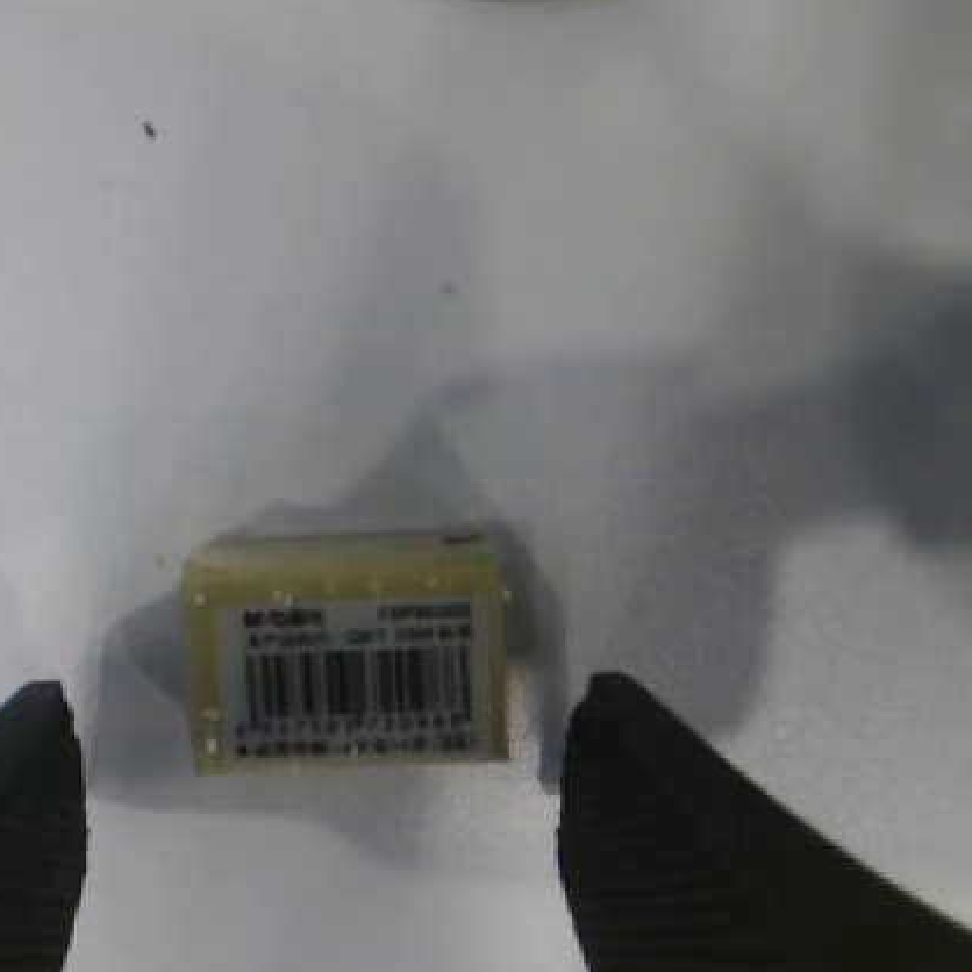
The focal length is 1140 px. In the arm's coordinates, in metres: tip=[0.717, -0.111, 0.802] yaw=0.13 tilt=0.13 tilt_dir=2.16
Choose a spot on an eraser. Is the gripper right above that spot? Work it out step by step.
Eraser: pixel (349, 668)
Going straight down, the gripper lands at: (314, 711)
Error right in the image ≈ 0.004 m
Error up in the image ≈ 0.009 m
Image right, in the arm's axes = (cos(yaw), sin(yaw)) = (cos(0.13), sin(0.13)) = (0.992, 0.130)
Image up, in the arm's axes = (-sin(yaw), cos(yaw)) = (-0.130, 0.992)
Move = error right × image right + error up × image up = 0.004 × (0.992, 0.130) + 0.009 × (-0.130, 0.992) = (0.003, 0.009) m
New position = tip + move = (0.717, -0.111) + (0.003, 0.009) = (0.720, -0.102) m
Length of the move = √(0.003² + 0.009²) = 0.009 m
Lined up (within 0.02 m)? 0.009 < 0.02, so yes
